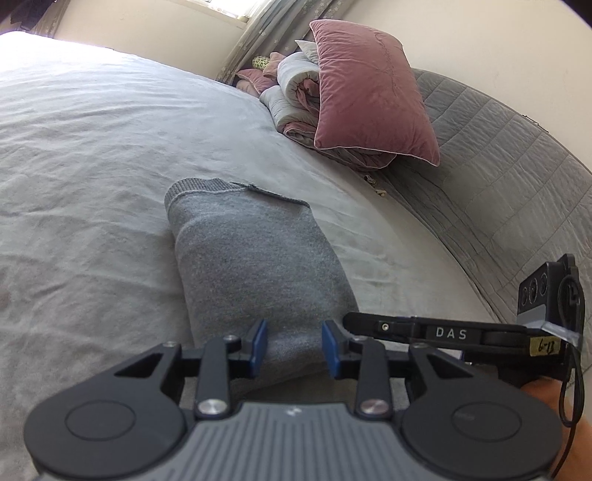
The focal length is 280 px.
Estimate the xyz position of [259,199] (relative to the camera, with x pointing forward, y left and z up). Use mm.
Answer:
(270, 34, 61)

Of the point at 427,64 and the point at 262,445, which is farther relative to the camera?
the point at 427,64

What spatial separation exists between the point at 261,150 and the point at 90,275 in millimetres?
496

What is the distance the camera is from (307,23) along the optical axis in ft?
5.479

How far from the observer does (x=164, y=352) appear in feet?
0.281

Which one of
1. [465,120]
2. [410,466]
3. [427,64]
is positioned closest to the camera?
[410,466]

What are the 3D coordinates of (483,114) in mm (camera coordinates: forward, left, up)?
(814, -778, 601)

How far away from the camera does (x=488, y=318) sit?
597mm

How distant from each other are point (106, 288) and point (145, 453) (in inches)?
6.17

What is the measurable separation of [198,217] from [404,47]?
1.811 metres

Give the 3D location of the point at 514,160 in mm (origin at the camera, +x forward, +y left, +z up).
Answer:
(704, -789, 361)

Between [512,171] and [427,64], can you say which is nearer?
[512,171]

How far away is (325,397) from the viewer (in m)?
0.183

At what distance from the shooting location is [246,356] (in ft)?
0.334

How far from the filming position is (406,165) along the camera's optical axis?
1018mm

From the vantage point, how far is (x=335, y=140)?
0.761 meters

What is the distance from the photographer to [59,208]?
6.94 inches

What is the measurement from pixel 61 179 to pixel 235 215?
192mm

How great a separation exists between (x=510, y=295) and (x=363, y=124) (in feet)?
2.206

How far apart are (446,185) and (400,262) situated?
548 millimetres

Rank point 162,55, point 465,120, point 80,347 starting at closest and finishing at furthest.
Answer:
1. point 80,347
2. point 465,120
3. point 162,55

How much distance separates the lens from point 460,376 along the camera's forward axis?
7.3cm

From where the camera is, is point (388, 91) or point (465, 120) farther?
point (465, 120)
